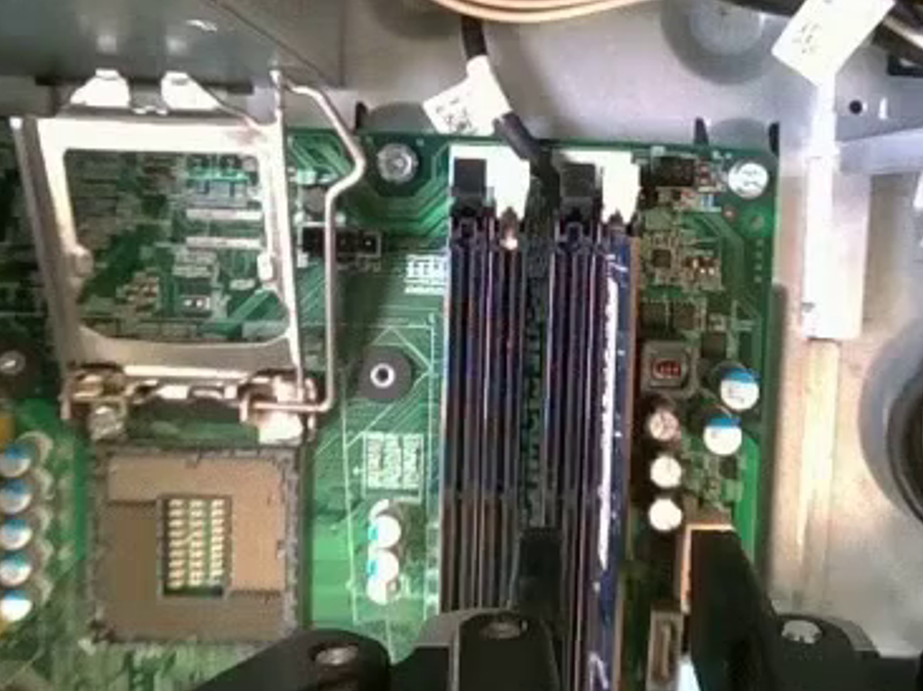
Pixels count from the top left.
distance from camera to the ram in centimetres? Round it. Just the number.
19

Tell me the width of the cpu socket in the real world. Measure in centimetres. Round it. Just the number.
4

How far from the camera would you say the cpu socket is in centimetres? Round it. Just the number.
21

